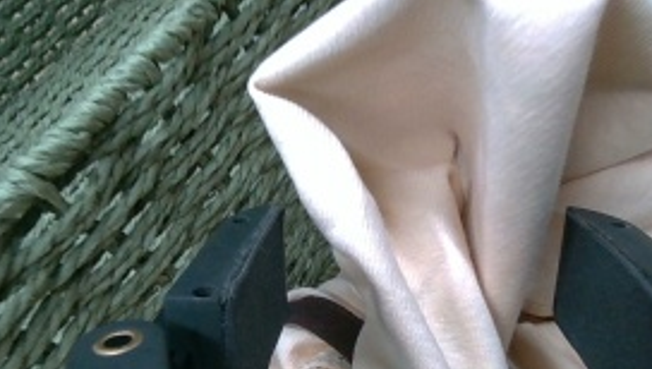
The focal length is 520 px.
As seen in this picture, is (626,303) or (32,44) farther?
(32,44)

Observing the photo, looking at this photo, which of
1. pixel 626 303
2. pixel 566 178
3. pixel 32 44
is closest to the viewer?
pixel 626 303

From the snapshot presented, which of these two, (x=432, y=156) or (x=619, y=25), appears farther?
(x=432, y=156)

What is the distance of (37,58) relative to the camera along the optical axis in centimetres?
34.1

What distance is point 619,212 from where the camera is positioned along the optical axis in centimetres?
10.4

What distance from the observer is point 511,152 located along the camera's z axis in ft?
0.28

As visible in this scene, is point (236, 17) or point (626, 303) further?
point (236, 17)

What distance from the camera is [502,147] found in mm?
86

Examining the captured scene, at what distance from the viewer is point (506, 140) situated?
0.09 m

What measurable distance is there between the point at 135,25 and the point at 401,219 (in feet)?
1.00

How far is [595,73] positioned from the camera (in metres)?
0.09

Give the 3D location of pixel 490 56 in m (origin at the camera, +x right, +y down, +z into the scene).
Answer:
(0.026, -0.020, 0.081)

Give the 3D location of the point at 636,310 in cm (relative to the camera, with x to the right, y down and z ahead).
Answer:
(4.4, 1.8, 6.9)

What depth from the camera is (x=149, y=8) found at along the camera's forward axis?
14.37 inches

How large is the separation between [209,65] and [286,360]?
6.9 centimetres

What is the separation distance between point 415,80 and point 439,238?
0.103ft

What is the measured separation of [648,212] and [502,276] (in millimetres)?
40

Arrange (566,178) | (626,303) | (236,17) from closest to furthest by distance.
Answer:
(626,303) → (566,178) → (236,17)

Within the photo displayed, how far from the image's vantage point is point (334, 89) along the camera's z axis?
0.10 metres

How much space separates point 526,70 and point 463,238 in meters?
0.04

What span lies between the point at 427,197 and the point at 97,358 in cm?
6.8

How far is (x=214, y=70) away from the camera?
12.4 cm

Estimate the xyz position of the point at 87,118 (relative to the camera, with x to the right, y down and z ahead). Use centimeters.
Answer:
(-4.3, -1.2, 10.1)
